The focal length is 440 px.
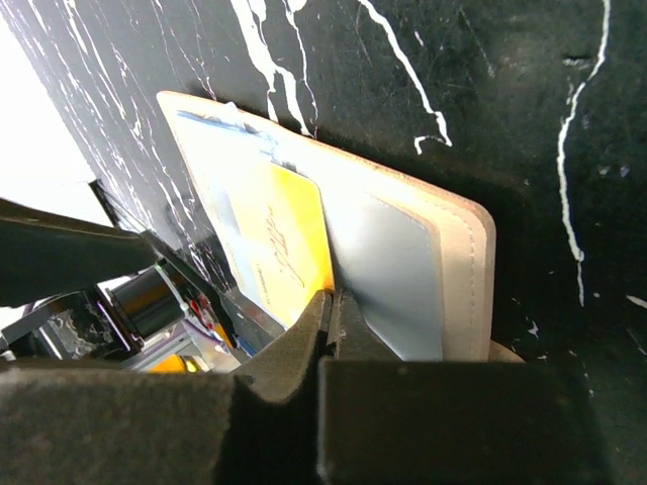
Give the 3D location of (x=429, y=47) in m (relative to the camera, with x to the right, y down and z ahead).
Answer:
(0.019, -0.034, 0.076)

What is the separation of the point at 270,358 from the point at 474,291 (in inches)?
1.74

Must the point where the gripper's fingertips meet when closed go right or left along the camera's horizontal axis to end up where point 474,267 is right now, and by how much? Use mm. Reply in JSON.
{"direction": "right", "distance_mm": 28}

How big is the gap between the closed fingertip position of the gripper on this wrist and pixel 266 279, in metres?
0.052

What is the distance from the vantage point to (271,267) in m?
0.182

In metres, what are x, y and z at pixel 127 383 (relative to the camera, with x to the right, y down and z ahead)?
(-0.015, 0.011, 0.034)

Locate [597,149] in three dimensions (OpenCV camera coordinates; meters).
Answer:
(0.040, -0.014, 0.061)

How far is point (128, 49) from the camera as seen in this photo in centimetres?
21.3

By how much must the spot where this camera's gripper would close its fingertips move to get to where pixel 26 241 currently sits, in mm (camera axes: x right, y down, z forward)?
(-106, -19, 10)

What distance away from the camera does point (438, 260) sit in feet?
0.309

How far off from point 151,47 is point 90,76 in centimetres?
15.9

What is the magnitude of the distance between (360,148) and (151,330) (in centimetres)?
39.0

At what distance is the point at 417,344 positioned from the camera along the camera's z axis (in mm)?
119

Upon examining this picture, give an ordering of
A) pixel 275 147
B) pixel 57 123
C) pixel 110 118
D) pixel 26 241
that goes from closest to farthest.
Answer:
pixel 275 147 → pixel 26 241 → pixel 110 118 → pixel 57 123

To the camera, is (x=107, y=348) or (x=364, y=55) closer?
(x=364, y=55)

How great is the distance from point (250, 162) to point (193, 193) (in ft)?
0.380

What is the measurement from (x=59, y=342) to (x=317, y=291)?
33.7cm

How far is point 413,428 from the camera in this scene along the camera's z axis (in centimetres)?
3.0

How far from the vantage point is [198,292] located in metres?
0.425

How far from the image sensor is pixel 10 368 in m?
0.125

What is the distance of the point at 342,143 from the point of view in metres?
0.113

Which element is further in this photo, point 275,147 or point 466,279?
point 275,147

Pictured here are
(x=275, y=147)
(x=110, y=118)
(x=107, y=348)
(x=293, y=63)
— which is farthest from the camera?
(x=107, y=348)

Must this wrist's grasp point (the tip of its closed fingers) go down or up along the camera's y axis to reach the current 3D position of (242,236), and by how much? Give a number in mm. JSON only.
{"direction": "up", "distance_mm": 22}

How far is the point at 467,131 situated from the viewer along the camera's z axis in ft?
0.259

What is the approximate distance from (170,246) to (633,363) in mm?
412

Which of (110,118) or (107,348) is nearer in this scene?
(110,118)
